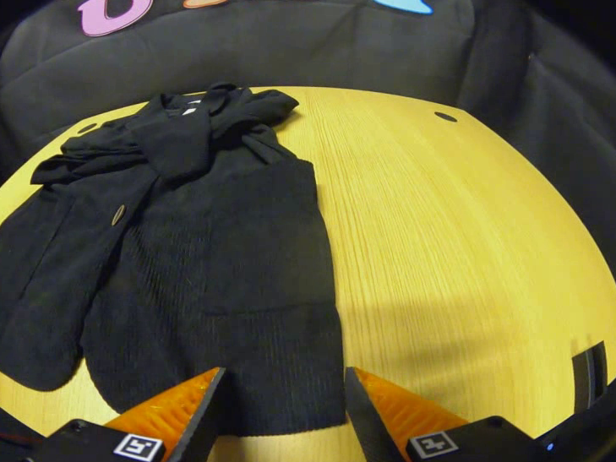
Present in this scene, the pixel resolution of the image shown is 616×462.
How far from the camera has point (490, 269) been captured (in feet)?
0.688

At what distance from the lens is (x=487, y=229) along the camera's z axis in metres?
0.252

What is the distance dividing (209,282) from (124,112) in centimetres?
68.5

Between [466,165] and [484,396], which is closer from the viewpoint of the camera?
[484,396]

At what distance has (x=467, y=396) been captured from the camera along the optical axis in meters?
0.125

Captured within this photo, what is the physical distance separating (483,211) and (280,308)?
10.34 inches

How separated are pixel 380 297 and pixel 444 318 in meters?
0.050

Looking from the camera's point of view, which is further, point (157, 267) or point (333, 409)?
point (157, 267)

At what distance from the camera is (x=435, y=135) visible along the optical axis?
446 millimetres

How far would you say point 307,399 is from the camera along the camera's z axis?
120mm

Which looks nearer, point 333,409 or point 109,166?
point 333,409

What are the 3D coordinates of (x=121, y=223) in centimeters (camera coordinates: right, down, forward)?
(-16.0, -1.6, 20.4)

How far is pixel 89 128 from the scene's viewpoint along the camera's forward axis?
1.651 ft

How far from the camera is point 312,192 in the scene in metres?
0.235

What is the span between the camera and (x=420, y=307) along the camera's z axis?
0.175 m

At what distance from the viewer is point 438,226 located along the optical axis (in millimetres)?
244

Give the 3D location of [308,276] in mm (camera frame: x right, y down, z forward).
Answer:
(1, 33, 178)

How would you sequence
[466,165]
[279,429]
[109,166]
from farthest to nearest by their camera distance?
1. [466,165]
2. [109,166]
3. [279,429]

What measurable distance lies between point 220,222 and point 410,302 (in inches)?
6.21

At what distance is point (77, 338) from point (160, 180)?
187mm

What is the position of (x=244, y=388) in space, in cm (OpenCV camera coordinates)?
(-3.3, 9.4, 12.2)

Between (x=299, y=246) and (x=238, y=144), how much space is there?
0.193m

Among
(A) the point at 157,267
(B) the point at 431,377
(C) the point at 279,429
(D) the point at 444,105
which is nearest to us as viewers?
(C) the point at 279,429
